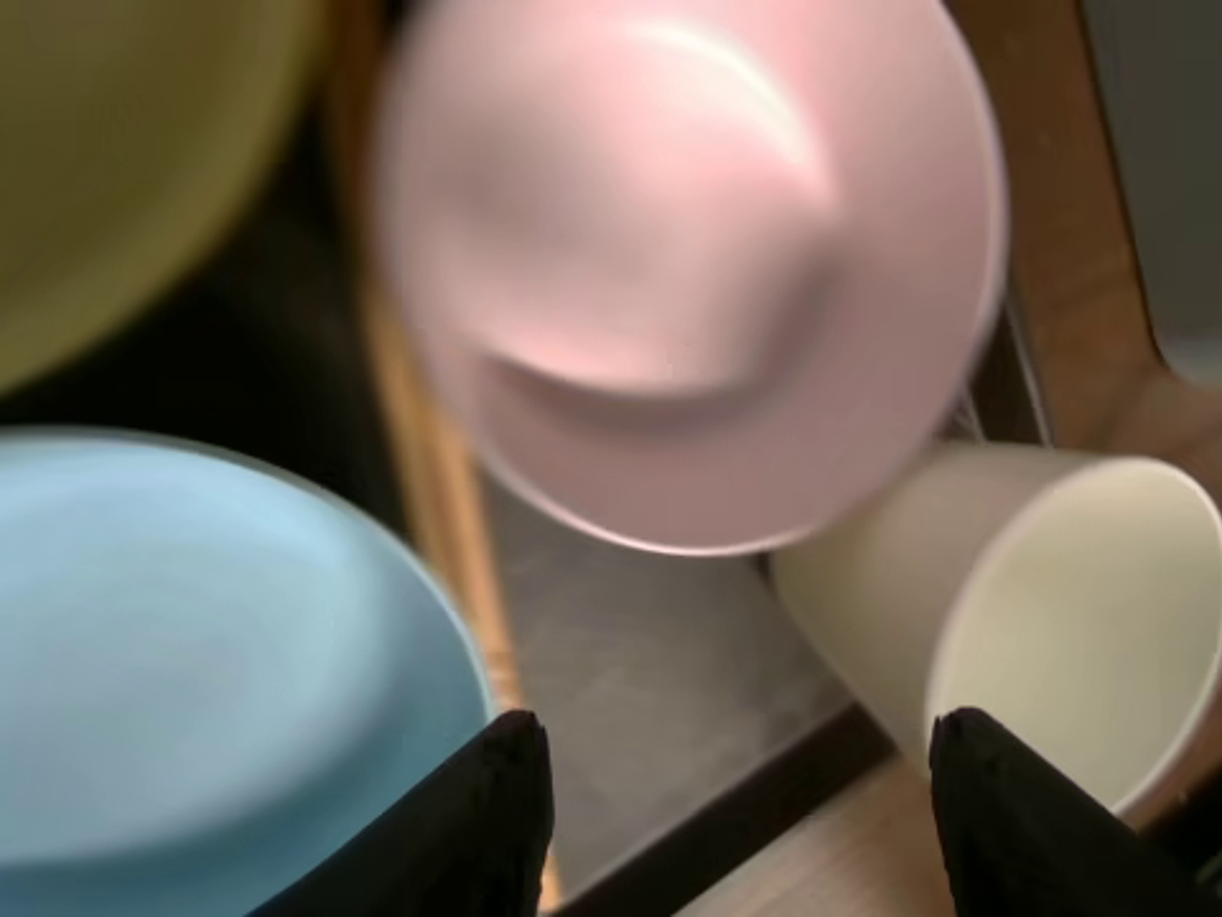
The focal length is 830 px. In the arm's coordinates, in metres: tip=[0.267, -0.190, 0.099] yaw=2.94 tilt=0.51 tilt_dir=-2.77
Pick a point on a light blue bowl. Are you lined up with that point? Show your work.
Light blue bowl: at (199, 676)
Where the gripper would land: (532, 527)
Error right in the picture: about -0.069 m
Error up in the picture: about -0.024 m
Picture right, in the arm's axes = (cos(yaw), sin(yaw)) = (cos(2.94), sin(2.94)) = (-0.980, 0.200)
Picture up, in the arm's axes = (-sin(yaw), cos(yaw)) = (-0.200, -0.980)
Move = error right * picture right + error up * picture up = -0.069 * (-0.980, 0.200) + (-0.024) * (-0.200, -0.980) = (0.072, 0.010) m
New position = tip + move = (0.267, -0.190) + (0.072, 0.010) = (0.339, -0.180) m
Length of the move = sqrt(0.072^2 + 0.010^2) = 0.073 m
Lined up (within 0.02 m)? 0.073 >= 0.02, so no
